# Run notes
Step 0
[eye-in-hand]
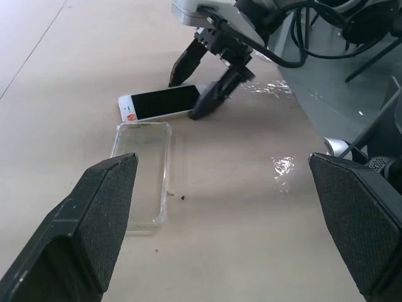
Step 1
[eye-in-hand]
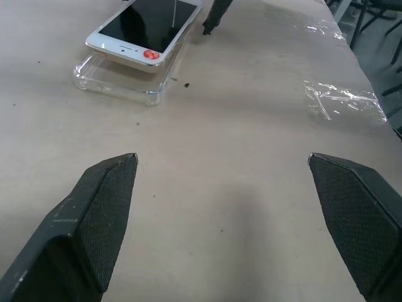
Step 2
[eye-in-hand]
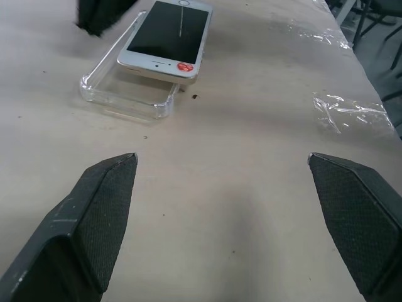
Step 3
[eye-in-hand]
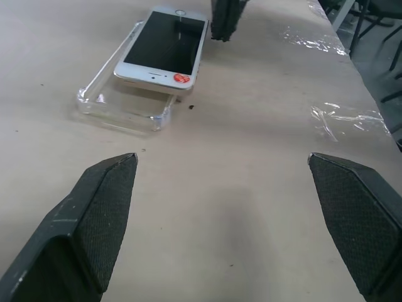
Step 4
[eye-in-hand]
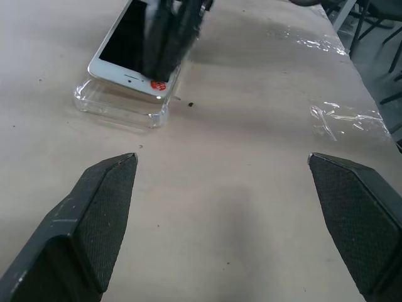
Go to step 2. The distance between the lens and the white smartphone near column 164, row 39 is 18.8 centimetres.
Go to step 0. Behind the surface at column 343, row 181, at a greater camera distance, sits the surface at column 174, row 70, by 24.6 centimetres.
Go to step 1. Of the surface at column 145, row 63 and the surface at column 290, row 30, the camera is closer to the surface at column 145, row 63.
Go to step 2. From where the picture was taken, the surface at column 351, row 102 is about 20.4 centimetres away.
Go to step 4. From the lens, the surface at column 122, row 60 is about 17.1 centimetres away.
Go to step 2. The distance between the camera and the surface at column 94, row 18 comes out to 15.2 centimetres.
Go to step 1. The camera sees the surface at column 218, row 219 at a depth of 11.7 centimetres.
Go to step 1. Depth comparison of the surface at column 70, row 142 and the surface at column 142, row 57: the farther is the surface at column 142, row 57.
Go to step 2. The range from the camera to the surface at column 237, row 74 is 20.2 centimetres.
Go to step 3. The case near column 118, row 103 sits 16.5 centimetres from the camera.
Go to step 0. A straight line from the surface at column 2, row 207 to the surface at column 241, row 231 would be 20.6 centimetres long.
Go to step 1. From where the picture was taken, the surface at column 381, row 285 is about 6.3 centimetres away.
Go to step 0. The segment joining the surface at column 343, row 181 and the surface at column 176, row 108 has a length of 24.8 centimetres.
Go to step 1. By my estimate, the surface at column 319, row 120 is 17.7 centimetres from the camera.
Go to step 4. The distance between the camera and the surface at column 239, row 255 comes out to 11.2 centimetres.
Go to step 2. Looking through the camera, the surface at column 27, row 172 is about 11.6 centimetres away.
